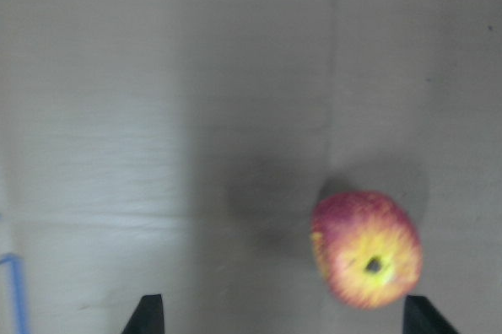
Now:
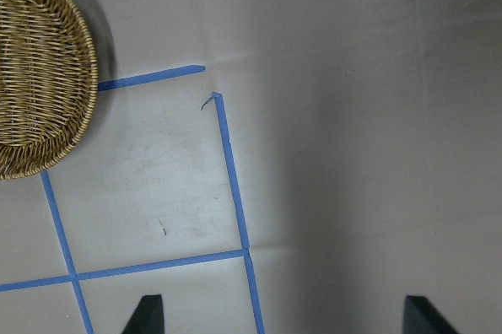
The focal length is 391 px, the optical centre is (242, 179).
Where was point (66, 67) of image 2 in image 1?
out of view
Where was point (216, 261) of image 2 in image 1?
out of view
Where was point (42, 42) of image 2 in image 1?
out of view
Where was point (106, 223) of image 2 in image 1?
out of view
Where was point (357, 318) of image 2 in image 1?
out of view
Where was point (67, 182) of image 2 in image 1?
out of view
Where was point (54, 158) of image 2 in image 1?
out of view
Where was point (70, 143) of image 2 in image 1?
out of view
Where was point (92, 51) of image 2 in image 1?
out of view
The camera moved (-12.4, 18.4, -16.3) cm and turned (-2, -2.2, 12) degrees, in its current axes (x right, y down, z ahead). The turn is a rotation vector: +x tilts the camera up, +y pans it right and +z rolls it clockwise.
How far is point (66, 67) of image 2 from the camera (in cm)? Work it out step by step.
Match in image 1: out of view, so can't triangulate
Depth by eye: about 46.0 cm
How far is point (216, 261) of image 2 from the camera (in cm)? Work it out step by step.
Match in image 1: out of view, so can't triangulate
Depth by eye: about 51.1 cm
